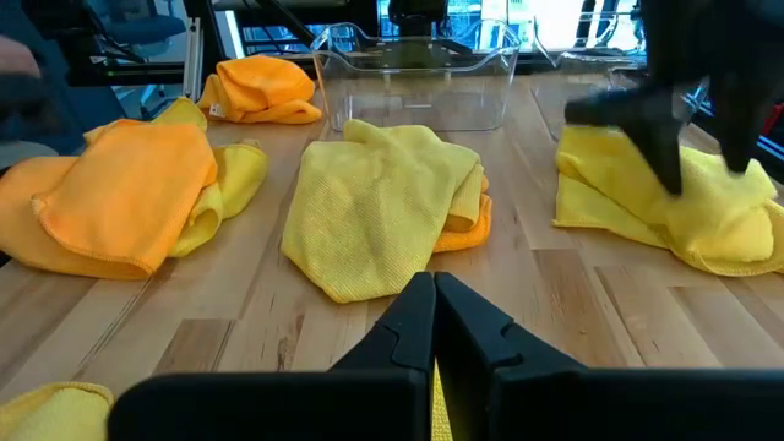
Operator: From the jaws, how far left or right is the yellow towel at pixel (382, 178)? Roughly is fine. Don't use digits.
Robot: Left twenty-six millimetres.
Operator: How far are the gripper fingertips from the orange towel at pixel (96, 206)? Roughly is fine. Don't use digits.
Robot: Three hundred forty-two millimetres.
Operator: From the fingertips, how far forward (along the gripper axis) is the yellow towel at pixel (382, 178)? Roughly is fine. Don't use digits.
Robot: Two hundred twenty-seven millimetres.
